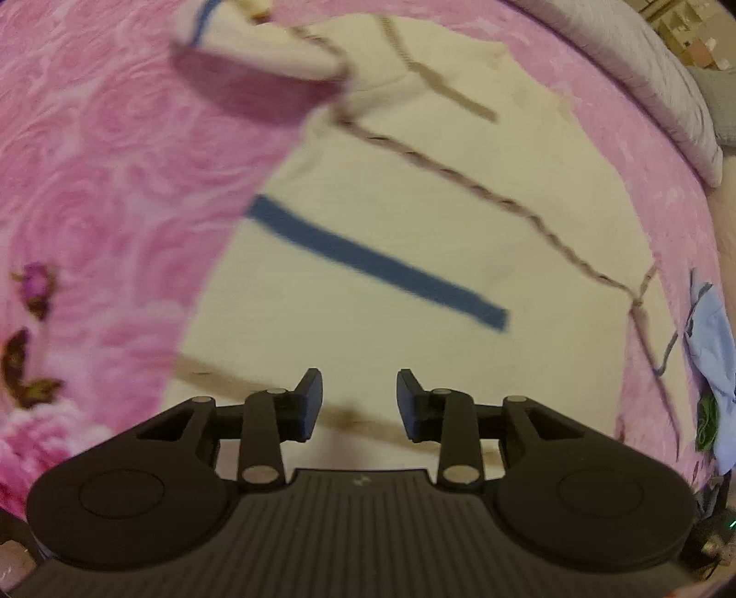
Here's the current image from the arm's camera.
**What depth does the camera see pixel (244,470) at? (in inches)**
2.4 in

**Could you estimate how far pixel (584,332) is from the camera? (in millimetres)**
315 mm

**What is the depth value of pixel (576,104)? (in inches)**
17.1 in

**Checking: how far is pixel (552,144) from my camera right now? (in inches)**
14.9 in

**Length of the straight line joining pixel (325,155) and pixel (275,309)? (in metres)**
0.133 m

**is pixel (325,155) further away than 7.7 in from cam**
yes

